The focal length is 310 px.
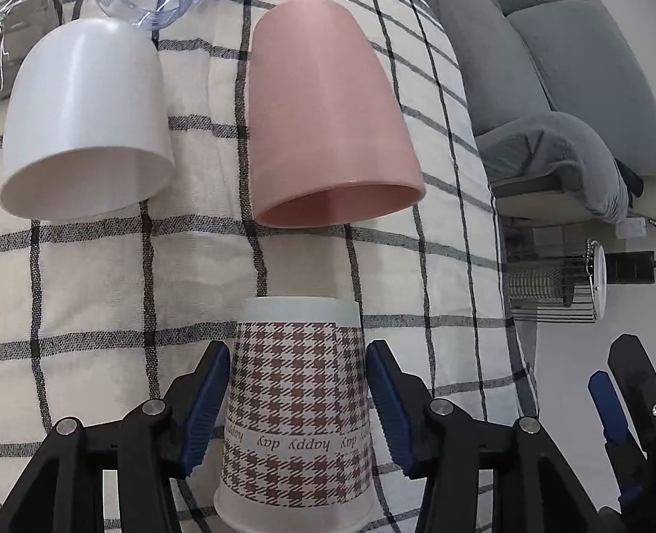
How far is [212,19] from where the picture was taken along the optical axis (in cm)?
13.7

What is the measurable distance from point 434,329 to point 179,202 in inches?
7.19

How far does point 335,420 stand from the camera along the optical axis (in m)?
0.098

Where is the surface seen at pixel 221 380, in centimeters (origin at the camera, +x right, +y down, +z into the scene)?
(-3.7, 4.1, 10.1)

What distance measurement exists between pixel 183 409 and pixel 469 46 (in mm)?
762

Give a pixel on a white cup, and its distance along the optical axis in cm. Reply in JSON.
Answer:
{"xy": [86, 122], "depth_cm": 5.8}

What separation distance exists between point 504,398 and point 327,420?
23.1 centimetres

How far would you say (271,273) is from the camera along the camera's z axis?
6.00 inches

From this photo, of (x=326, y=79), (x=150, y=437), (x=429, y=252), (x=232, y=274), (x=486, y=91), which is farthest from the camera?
(x=486, y=91)

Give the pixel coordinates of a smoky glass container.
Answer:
(7, 20)

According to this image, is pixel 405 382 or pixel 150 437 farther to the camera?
pixel 405 382

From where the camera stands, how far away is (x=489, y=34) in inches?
20.85

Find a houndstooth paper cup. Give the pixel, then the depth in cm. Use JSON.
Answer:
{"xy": [295, 412], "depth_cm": 9.5}

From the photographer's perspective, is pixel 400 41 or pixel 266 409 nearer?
pixel 266 409

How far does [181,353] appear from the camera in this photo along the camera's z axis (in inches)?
4.99

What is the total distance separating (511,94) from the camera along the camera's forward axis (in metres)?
0.511

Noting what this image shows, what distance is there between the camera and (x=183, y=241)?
0.426 ft

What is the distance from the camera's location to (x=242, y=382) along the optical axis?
0.339 ft

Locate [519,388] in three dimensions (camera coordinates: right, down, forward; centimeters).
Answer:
(19.5, 12.0, 25.3)

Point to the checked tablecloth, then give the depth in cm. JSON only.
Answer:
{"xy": [72, 289], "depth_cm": 10.2}

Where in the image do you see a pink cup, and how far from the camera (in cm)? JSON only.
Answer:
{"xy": [326, 126], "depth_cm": 9.9}
